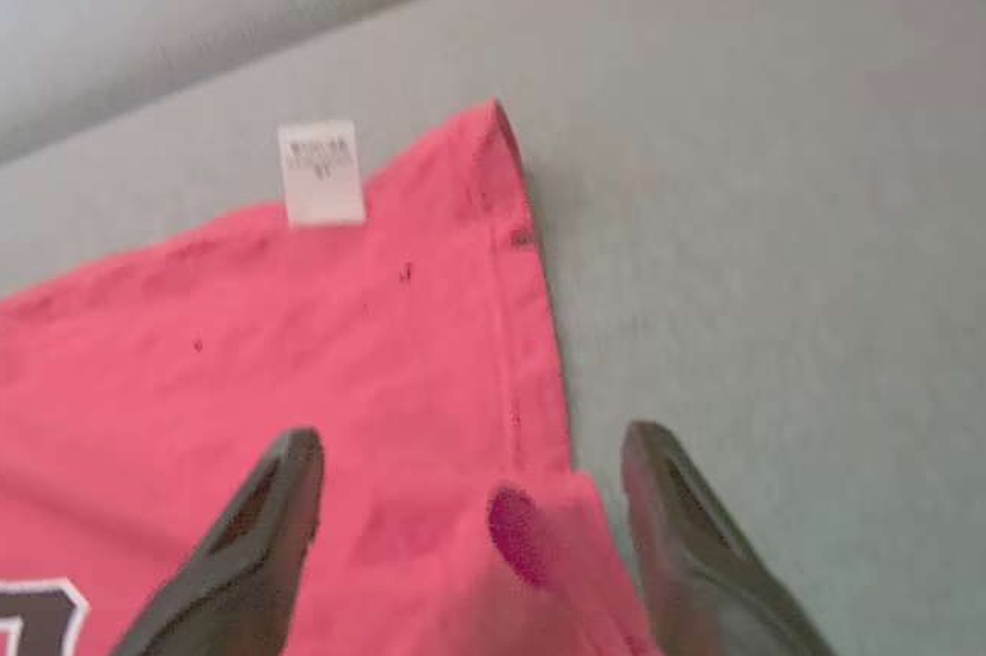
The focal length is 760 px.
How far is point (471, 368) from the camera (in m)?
0.208
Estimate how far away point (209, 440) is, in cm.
21.6
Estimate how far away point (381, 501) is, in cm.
18.0
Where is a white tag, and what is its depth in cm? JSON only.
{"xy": [319, 146], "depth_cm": 25.1}
